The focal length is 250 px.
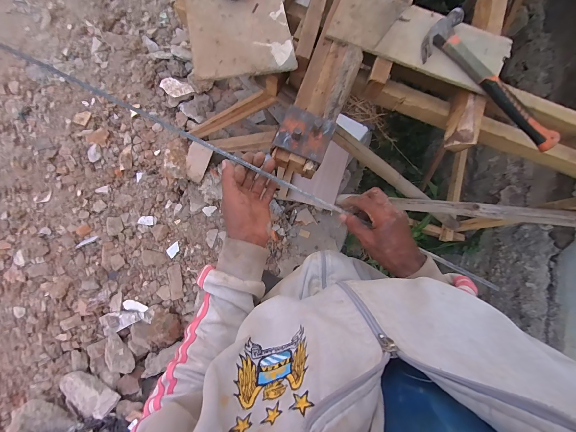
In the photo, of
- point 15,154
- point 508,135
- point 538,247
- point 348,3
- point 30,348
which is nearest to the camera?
point 348,3

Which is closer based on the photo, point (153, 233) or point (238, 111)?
point (238, 111)

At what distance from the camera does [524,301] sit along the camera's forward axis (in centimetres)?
110.9

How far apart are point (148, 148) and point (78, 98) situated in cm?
54.5

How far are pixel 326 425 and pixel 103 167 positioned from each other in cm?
177.6

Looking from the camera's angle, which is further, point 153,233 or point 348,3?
point 153,233

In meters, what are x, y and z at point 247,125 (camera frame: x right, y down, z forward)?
(-0.233, -0.524, 1.471)

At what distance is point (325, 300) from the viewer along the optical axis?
0.264 meters

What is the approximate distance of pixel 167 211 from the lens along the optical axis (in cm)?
141.5

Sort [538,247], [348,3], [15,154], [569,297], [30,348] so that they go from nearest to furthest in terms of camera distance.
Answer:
[348,3]
[569,297]
[538,247]
[30,348]
[15,154]

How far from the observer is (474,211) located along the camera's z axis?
0.976 m

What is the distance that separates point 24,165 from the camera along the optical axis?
1.463 m

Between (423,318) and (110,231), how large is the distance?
159.8cm

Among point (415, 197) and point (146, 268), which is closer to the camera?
point (415, 197)

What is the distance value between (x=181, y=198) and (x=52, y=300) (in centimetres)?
82.6

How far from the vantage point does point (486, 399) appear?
0.126 m

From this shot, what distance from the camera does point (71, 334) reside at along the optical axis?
1280mm

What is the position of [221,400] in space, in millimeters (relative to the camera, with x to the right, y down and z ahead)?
(-46, 128, 176)

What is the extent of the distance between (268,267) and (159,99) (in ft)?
3.965

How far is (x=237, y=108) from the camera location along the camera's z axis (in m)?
1.059

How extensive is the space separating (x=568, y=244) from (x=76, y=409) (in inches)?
92.03

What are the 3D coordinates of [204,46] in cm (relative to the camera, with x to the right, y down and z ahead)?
(-16.8, -34.0, 51.0)

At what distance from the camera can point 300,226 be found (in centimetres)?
146.7
